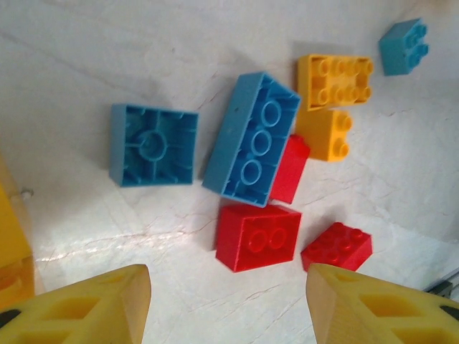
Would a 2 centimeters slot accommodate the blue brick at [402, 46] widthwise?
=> No.
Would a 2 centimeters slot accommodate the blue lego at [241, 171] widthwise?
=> No.
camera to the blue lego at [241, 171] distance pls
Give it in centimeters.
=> 14.1 centimeters.
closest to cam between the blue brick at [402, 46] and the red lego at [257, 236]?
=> The red lego.
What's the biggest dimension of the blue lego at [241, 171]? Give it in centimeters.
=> 6.3 centimeters.
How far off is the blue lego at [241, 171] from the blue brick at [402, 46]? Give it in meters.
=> 0.179 meters.
